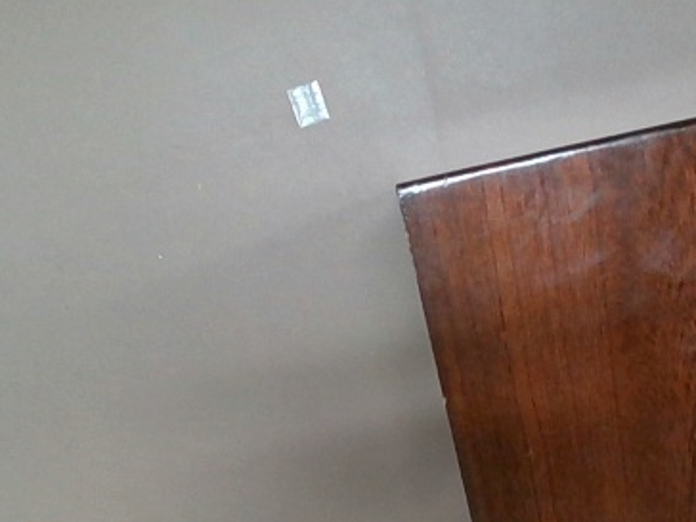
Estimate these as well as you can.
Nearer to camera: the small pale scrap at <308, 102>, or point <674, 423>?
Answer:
Point <674, 423> sits closer.
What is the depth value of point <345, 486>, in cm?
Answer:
The camera is 60.3 cm from point <345, 486>.
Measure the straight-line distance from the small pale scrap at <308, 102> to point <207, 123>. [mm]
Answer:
79 mm or so.
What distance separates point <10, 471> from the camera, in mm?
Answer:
It's roughly 628 mm from the lens.
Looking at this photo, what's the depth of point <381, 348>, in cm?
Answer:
Close to 58.9 cm.
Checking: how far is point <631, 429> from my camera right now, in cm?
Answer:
Maybe 36.9 cm.
